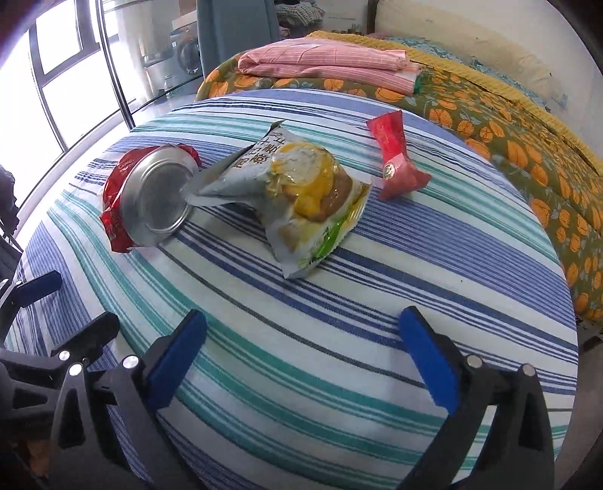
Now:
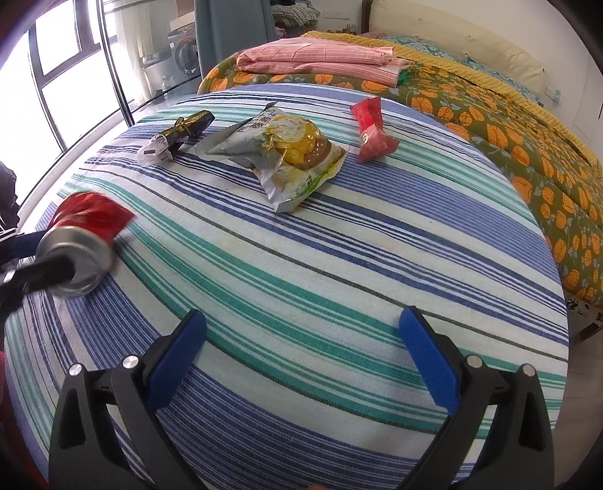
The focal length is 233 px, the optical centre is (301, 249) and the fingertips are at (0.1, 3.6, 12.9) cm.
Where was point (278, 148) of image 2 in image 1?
[288, 194]
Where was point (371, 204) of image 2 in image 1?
[398, 261]
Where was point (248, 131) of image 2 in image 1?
[248, 167]
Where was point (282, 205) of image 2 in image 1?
[295, 273]
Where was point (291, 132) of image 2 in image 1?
[304, 170]
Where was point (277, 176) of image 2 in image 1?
[287, 231]
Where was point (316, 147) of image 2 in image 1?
[334, 188]
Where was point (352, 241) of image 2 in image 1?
[377, 314]
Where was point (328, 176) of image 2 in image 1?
[349, 225]
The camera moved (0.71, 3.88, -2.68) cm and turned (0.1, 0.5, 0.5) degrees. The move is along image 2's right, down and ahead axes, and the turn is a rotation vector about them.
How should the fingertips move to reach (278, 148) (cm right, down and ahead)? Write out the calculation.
Same point in image 1: (288, 194)
Lens distortion: too large to triangulate
Estimated depth ≈ 14.2 cm
Right of the camera ≈ -1.5 cm
Down from the camera ≈ -6.7 cm
From the fingertips = (right, down, depth) − fingertips = (-1.5, -6.7, 14.2) − (0.1, 3.6, 12.9) = (-1.6, -10.3, 1.3) cm
Is that point where the fingertips would close? no
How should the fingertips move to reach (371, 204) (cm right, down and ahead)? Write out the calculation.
Same point in image 1: (398, 261)
Lens distortion: small
With the camera's turn undone = (398, 261) rotated by (-0.1, -0.5, -0.5) degrees = (396, 261)
Disparity in y = 261 − 204 = 57 px
Pixels from centre = 261 − 249 = 12 px
Depth = (focal length × move down − pixels from centre × move ahead) / disparity = (233 × 3.88 − 12 × (-2.68)) / 57 = (904.04 − (-32.16)) / 57 = 936.2 / 57 = 16.4 cm
Right of the camera ≈ 5.2 cm
Down from the camera ≈ -3.3 cm
From the fingertips = (right, down, depth) − fingertips = (5.2, -3.3, 16.4) − (0.1, 3.6, 12.9) = (5.1, -6.9, 3.5) cm
Is that point where the fingertips would close? no
